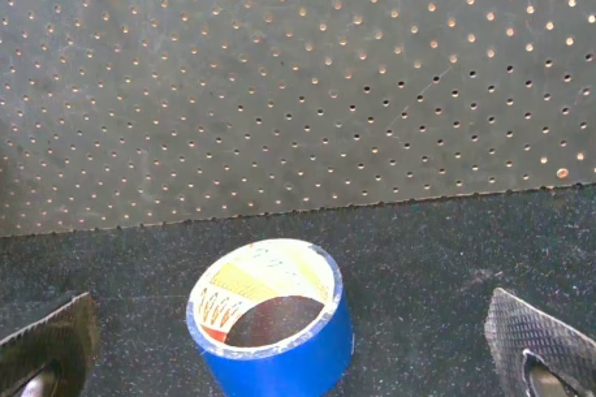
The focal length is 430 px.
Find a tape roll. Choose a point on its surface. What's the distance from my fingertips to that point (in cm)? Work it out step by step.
Where the fingertips would meet: at (293, 297), depth ~ 9.9 cm
Tape roll: at (270, 323), depth ~ 28.2 cm
Forward = object depth - fingertip depth = 28.2 - 9.9 = 18.3 cm
Right of the fingertips ~ -1.5 cm
Down from the fingertips ~ 7.3 cm
Straight-line distance = sqrt(forward**2 + right**2 + down**2) = sqrt(18.3**2 + (-1.5)**2 + 7.3**2) = 19.8 cm
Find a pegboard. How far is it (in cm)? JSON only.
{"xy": [376, 65], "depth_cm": 31.8}
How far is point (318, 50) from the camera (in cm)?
32.0
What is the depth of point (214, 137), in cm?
36.9
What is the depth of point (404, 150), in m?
0.346
